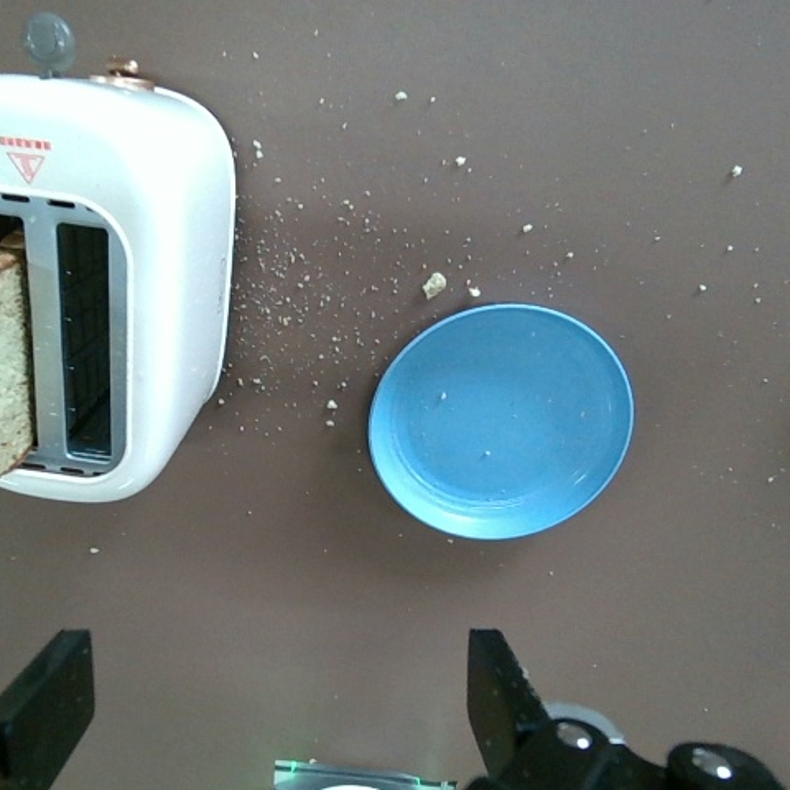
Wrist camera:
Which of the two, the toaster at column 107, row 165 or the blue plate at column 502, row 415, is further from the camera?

The blue plate

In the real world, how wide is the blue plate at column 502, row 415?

19.7cm

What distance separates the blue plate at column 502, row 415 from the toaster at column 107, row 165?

33.8cm

